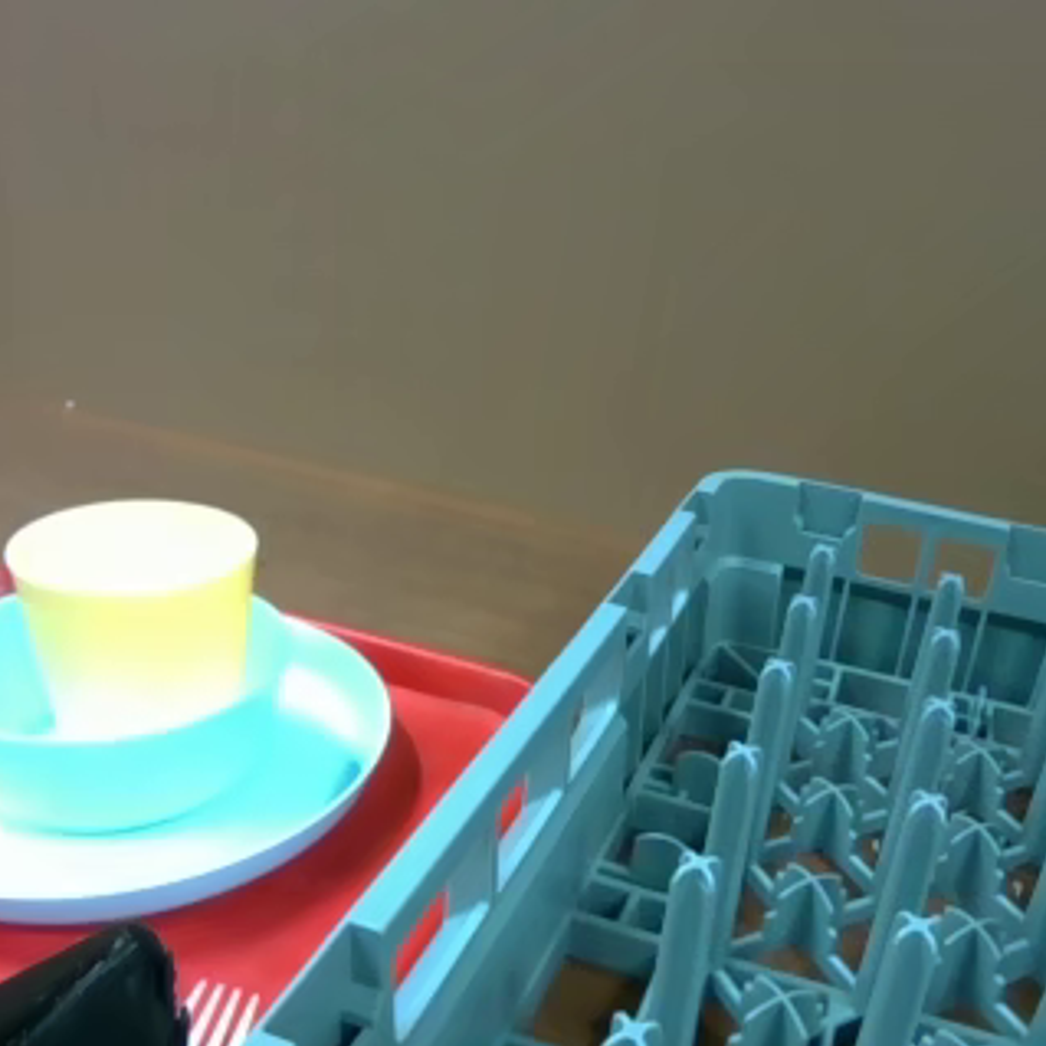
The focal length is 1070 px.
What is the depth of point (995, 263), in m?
0.54
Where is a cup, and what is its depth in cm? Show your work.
Location: (136, 568)
Edges: (33, 642), (250, 579)
Span in the image = √((250 - 33)² + (642 - 579)²) = 226 px
Actual span ≈ 7.0 cm
Depth = focal length × actual span / span in the image = 1070 × 7.0 / 226 = 33.1 cm
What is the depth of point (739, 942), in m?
0.34
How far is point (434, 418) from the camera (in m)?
0.66
